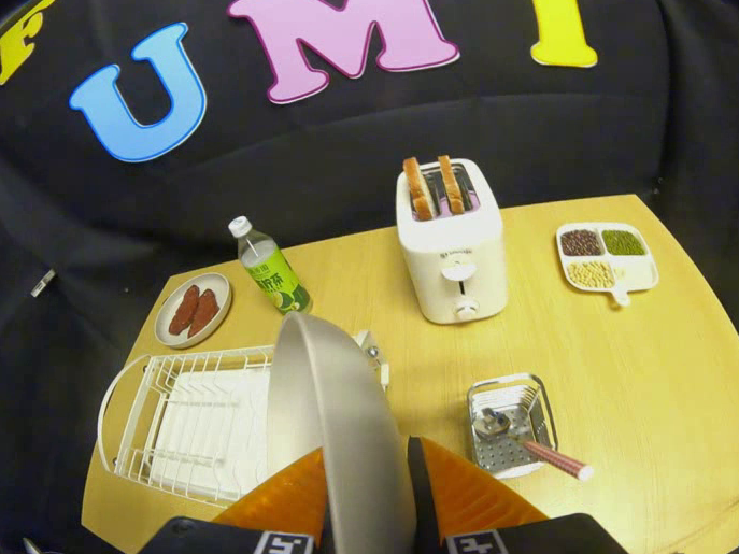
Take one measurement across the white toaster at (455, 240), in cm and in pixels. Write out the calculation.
Physical size ≈ 11.2 cm
Opposite edges: (404, 252), (502, 230)
Size in pixels = √((502 − 404)² + (252 − 230)²) = 100 px
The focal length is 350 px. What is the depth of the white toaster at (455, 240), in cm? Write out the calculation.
Depth = focal length × physical size / size in pixels = 350 × 11.2 / 100 = 39.2 cm
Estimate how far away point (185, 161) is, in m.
0.58
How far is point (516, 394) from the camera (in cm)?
33.3
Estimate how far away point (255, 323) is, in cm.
58.3
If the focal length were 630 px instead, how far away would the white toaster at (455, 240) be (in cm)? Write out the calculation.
Depth = focal length × physical size / size in pixels = 630 × 11.2 / 100 = 70.6 cm
